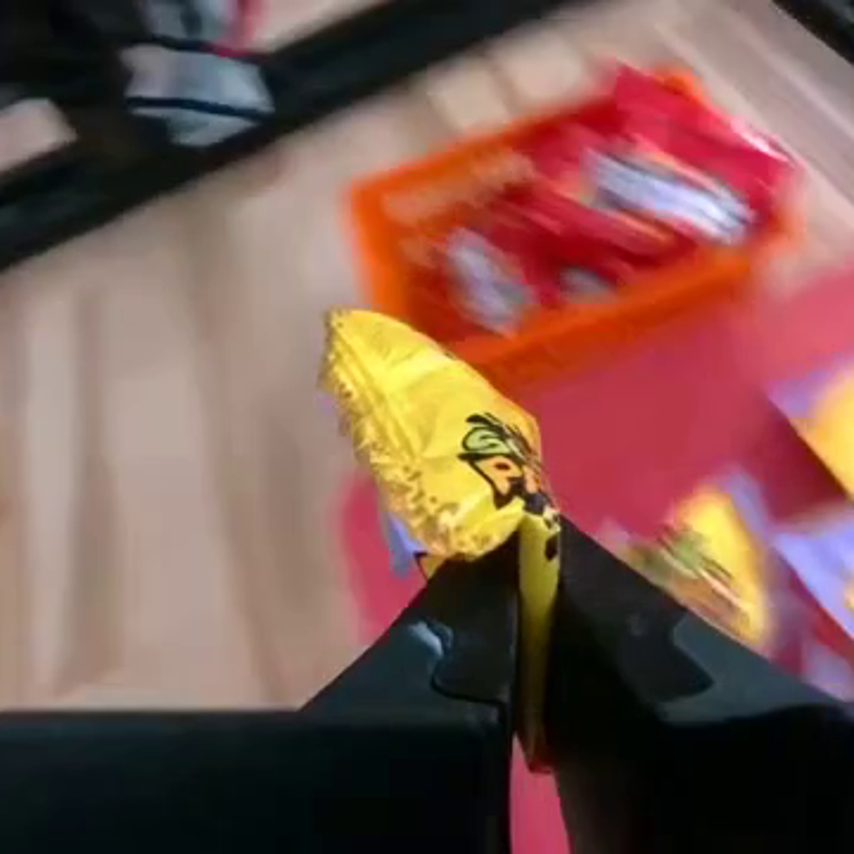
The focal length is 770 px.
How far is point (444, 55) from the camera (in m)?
0.45
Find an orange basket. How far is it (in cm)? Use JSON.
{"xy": [413, 200], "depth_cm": 33.4}
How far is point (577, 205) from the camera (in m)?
0.29
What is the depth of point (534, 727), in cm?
9.0
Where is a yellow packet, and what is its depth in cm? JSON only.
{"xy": [442, 435], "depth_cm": 9.9}
